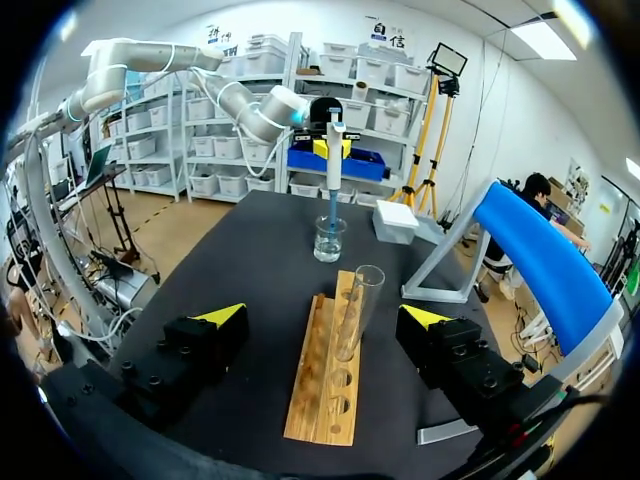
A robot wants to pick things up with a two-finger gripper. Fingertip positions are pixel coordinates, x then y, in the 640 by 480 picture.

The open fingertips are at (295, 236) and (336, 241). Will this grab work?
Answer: No

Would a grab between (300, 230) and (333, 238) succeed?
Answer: No

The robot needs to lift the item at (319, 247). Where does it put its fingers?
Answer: [[310, 238], [345, 246]]

